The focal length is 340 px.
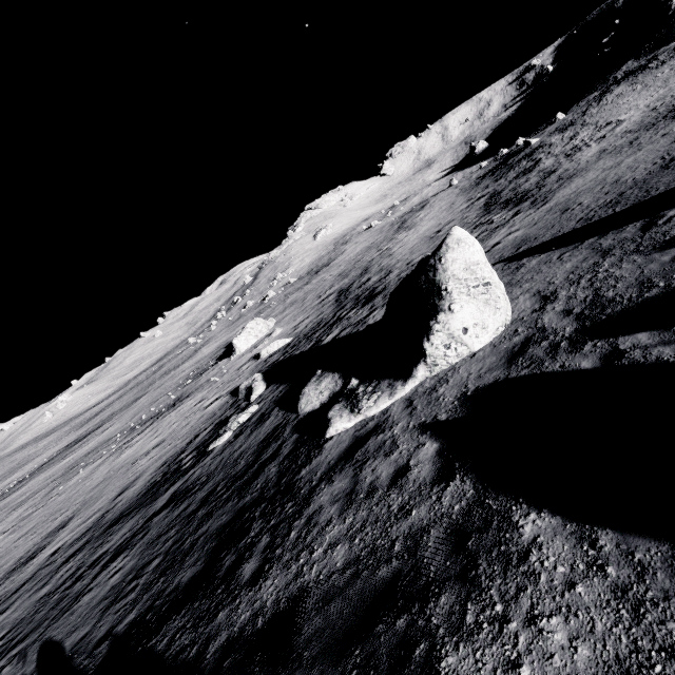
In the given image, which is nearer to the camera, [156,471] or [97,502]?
[156,471]

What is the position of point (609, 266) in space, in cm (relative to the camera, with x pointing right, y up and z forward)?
(670, 176, 833)

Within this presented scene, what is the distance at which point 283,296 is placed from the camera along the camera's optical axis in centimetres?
6266

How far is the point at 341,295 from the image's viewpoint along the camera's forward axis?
33.6 metres

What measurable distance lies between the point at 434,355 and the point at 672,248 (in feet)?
18.0

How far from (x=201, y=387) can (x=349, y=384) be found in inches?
970

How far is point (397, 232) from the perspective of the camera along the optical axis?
49.8 m

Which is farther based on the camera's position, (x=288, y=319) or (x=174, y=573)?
(x=288, y=319)

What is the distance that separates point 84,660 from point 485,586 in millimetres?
9560

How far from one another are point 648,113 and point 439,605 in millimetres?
36867

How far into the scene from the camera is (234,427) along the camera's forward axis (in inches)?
642

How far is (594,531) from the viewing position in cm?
361

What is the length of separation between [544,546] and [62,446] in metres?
62.6

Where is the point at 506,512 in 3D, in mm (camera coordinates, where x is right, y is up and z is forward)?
(2192, -2261, 4371)

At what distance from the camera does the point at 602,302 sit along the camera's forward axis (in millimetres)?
7184

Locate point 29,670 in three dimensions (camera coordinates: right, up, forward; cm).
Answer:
(-801, -864, 877)

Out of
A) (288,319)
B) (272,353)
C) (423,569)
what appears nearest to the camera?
(423,569)

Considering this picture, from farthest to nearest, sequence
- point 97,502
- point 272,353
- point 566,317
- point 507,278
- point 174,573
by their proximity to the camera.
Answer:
point 272,353 → point 97,502 → point 507,278 → point 174,573 → point 566,317

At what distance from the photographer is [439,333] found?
28.6 ft

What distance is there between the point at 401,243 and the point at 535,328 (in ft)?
115

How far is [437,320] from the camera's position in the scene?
8.91m

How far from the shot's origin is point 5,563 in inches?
751
